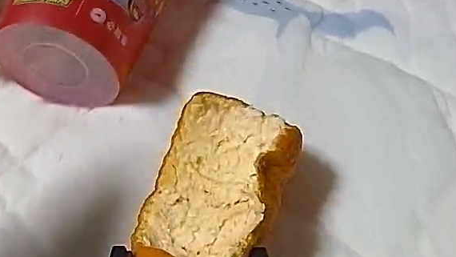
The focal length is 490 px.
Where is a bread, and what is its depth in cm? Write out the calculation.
Pixel: (230, 157)
Endpoints: (148, 196), (258, 242)
Apparent size = √((258 − 148)² + (242 − 196)²) = 119 px
Physical size ≈ 3.1 cm
Depth = focal length × physical size / apparent size = 490 × 3.1 / 119 = 12.8 cm
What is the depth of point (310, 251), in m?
0.145
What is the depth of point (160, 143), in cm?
18.7
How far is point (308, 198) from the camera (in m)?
0.157
